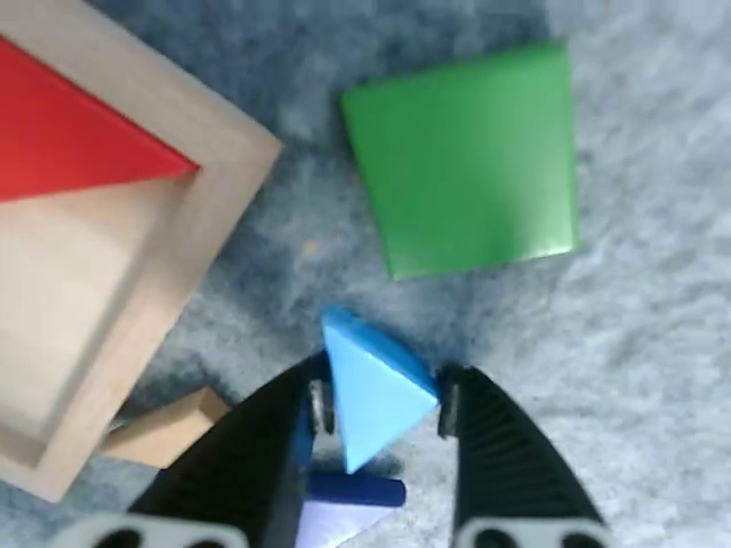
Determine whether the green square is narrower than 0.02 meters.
No
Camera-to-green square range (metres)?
0.087
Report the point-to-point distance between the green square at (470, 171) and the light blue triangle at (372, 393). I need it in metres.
0.051
